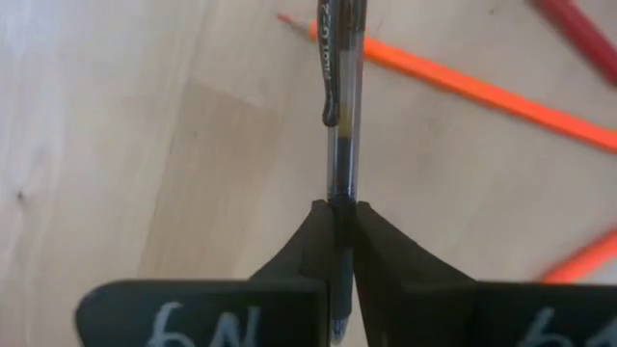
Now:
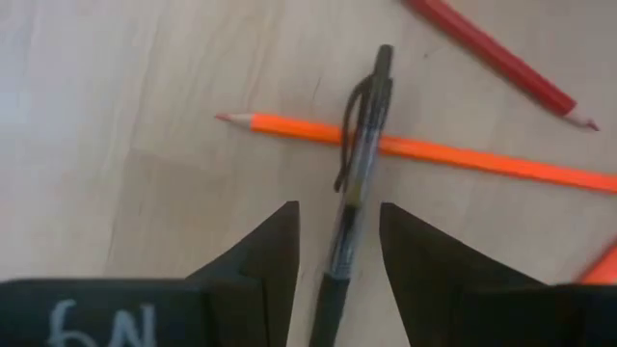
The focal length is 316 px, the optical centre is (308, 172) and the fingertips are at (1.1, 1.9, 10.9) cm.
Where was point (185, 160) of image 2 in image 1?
[240, 93]
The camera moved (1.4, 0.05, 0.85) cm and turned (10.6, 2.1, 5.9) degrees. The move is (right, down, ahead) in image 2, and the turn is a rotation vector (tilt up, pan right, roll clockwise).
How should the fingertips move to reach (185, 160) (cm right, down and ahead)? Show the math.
In image 1: (240, 93)
Lens distortion: small
With the camera's turn undone = (240, 93) rotated by (-10.6, -2.1, -5.9) degrees = (225, 160)
Parallax in x = 225 - 185 = 40 px
Pixels from centre = 225 - 308 = -83 px
Depth = (focal length * move right - pixels from centre * move ahead) / parallax = (316 * 1.4 - (-83) * 0.85) / 40 = (442.4 - (-70.55)) / 40 = 512.95 / 40 = 12.8 cm
Right of the camera = (x - centre x) * depth / focal length = (185 - 308) * 12.8 / 316 = -5.0 cm
Down from the camera = (y - centre y) * depth / focal length = (160 - 172) * 12.8 / 316 = -0.5 cm
From the fingertips = (right, down, depth) - fingertips = (-5.0, -0.5, 12.8) - (1.1, 1.9, 10.9) = (-6.1, -2.4, 1.9) cm
Between the fingers? no
